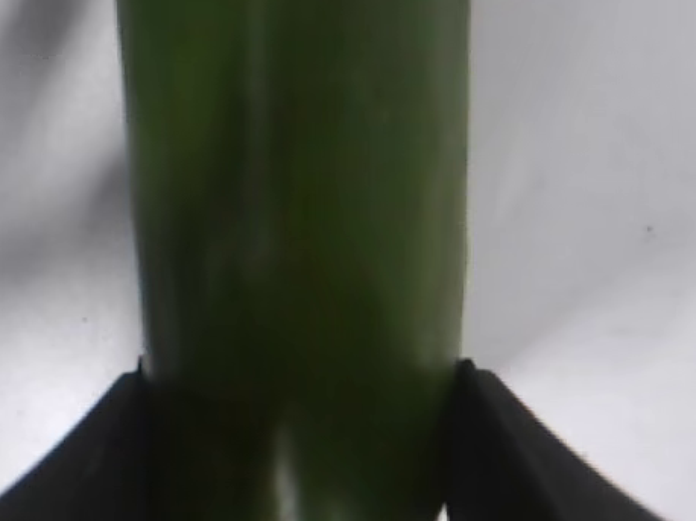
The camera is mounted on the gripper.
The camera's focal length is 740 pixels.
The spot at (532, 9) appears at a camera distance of 12.0 centimeters.
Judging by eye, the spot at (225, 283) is 9.1 centimeters from the camera.
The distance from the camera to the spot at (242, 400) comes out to 9.4 centimeters.
